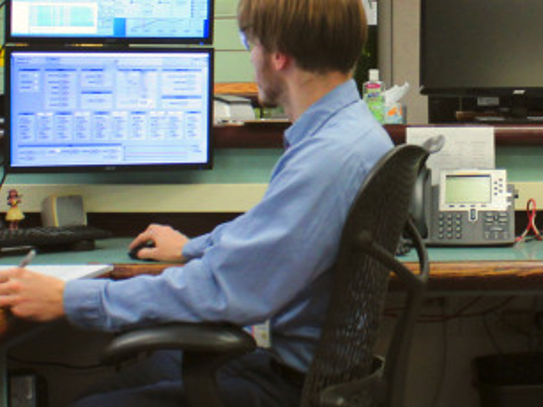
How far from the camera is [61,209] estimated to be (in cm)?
231

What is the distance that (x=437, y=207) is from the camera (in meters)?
2.11

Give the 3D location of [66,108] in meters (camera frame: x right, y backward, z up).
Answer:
(-0.46, -2.19, 0.21)

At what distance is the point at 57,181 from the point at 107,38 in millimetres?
413

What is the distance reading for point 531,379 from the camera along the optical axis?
2205 mm

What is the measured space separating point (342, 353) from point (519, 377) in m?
0.99

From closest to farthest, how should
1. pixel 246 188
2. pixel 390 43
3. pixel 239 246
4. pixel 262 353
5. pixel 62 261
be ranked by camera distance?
pixel 239 246
pixel 262 353
pixel 62 261
pixel 246 188
pixel 390 43

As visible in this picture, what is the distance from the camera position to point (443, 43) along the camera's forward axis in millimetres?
2601

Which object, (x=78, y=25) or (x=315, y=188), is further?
(x=78, y=25)

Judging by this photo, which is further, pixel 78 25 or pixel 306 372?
pixel 78 25

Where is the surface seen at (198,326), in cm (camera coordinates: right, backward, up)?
(-10, -134, -17)

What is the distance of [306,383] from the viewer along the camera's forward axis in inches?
53.9

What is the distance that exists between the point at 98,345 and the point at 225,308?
3.91ft

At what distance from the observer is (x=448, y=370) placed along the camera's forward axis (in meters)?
2.52

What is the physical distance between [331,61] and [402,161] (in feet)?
0.86

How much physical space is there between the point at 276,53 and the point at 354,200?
35 cm

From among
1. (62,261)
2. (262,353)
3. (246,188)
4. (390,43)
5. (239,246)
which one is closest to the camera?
(239,246)

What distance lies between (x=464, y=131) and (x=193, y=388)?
3.76ft

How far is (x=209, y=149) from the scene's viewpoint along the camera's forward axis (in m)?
2.26

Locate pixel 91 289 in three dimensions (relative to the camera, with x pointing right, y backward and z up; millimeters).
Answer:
(-266, -1441, -126)

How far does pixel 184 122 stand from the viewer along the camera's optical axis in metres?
2.23

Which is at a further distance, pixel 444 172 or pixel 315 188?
pixel 444 172

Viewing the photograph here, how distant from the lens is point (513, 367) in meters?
2.33
